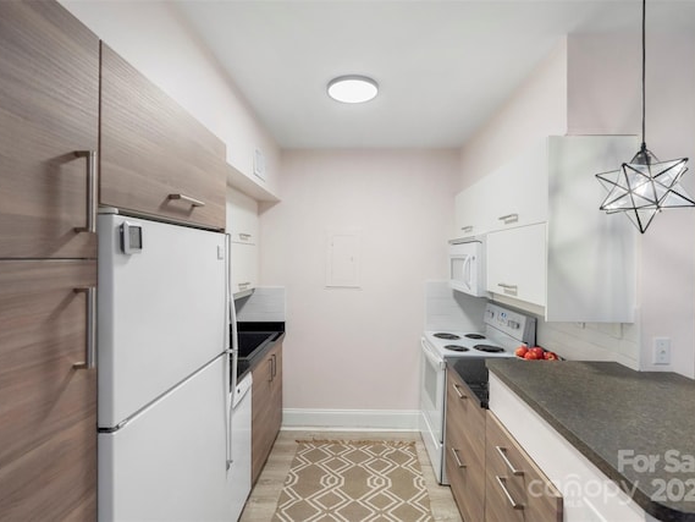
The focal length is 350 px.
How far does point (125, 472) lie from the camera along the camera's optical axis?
954 millimetres

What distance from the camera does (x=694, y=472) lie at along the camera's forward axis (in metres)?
0.79

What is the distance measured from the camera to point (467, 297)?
3.18m

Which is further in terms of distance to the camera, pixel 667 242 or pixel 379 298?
pixel 379 298

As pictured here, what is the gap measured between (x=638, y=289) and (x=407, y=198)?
2.00 metres

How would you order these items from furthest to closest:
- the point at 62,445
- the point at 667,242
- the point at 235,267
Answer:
1. the point at 235,267
2. the point at 667,242
3. the point at 62,445

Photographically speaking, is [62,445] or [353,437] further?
[353,437]

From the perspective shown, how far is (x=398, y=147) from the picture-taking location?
320 cm

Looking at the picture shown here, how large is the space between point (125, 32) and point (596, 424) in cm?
182

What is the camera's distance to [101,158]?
0.89 m

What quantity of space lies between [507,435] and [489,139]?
6.42ft

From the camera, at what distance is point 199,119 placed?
1.60 metres

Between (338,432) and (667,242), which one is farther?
(338,432)

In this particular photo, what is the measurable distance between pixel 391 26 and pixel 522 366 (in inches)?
62.7

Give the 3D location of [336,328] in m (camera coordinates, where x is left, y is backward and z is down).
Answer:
(0.10, -3.28, 0.62)

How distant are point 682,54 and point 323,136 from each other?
2.18m

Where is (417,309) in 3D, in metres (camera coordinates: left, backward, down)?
(-0.64, -3.24, 0.45)

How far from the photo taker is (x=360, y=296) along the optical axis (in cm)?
326

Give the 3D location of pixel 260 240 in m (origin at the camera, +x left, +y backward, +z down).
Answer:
(0.80, -3.29, -0.19)

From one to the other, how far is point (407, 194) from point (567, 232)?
1854 mm

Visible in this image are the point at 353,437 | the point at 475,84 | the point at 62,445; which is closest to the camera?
the point at 62,445

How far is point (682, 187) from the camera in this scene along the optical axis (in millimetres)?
1523

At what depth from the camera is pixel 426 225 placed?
3.25 metres
